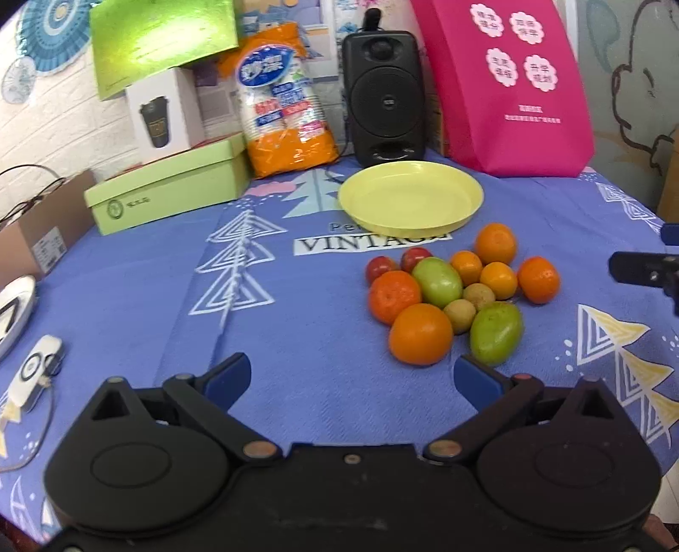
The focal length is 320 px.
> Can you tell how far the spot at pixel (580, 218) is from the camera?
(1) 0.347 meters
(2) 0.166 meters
1
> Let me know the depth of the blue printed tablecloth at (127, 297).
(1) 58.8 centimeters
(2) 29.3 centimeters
2
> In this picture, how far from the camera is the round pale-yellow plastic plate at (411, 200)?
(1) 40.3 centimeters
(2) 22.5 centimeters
1
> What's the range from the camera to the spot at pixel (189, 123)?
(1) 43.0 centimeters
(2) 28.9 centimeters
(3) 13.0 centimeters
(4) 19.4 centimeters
1
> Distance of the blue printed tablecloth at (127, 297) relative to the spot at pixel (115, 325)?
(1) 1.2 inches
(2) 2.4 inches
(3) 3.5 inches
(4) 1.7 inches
4
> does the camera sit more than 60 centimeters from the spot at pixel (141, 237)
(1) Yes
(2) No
2
